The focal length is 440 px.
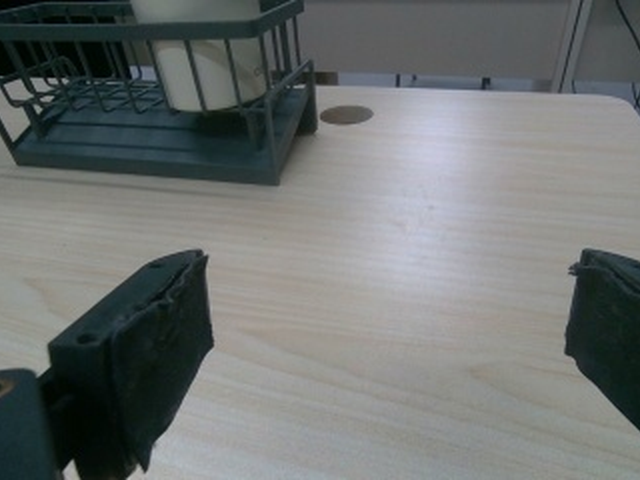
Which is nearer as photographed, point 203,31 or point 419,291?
point 419,291

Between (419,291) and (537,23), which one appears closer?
(419,291)

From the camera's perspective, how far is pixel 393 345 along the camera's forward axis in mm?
184

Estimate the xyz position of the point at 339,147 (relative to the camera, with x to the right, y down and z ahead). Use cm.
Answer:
(1.6, -7.5, 35.1)

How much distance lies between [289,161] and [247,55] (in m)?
0.08

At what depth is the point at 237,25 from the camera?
250 mm

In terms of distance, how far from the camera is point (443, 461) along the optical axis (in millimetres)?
143

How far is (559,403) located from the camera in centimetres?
15.5

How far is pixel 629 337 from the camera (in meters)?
0.07

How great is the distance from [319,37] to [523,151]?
1.42 metres

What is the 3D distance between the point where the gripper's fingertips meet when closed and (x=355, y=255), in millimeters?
125

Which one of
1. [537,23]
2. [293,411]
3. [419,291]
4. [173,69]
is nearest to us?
[293,411]

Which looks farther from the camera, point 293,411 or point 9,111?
point 9,111

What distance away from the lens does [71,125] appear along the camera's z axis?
1.200ft

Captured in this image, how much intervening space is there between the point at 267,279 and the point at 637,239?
0.664 ft

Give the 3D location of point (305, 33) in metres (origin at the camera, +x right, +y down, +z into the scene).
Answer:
(-0.052, -0.751, 1.579)

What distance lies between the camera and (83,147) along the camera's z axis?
0.35m

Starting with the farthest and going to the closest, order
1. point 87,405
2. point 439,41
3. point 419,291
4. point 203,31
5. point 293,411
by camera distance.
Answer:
point 439,41
point 203,31
point 419,291
point 293,411
point 87,405

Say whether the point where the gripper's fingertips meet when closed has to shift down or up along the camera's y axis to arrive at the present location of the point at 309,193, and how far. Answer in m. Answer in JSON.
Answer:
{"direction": "up", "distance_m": 0.038}

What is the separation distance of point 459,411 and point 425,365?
0.02 meters

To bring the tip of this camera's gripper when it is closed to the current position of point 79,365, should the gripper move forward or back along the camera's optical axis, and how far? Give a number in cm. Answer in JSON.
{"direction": "back", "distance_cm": 5.0}

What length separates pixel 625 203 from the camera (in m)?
0.26

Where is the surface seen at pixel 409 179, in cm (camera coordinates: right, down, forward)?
(6.2, -4.2, 30.0)

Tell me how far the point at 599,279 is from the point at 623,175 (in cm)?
26.0

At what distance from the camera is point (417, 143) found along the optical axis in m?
0.35

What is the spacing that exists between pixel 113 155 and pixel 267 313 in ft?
0.68

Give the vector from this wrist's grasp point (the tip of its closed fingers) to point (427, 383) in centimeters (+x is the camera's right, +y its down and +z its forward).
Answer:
(2.6, 4.9, 5.6)
